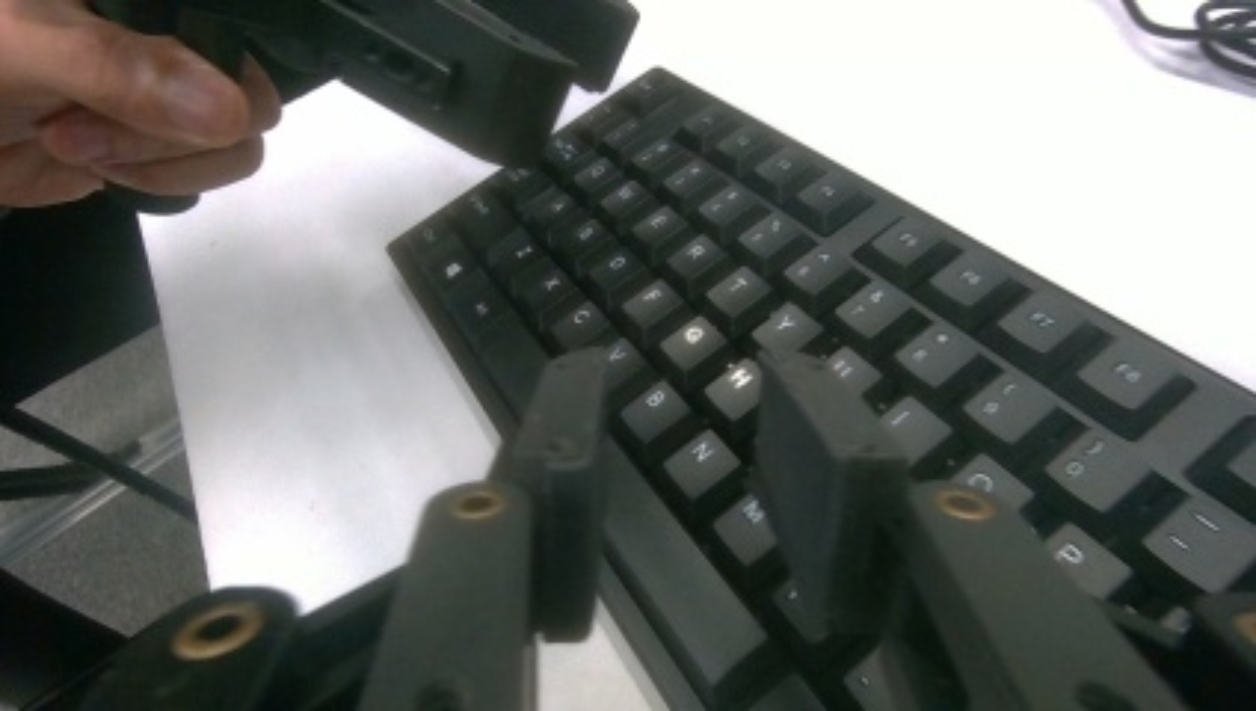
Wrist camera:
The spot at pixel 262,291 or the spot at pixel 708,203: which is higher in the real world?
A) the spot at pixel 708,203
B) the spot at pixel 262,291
A

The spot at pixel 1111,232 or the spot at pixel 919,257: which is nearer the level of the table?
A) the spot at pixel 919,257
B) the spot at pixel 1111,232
B

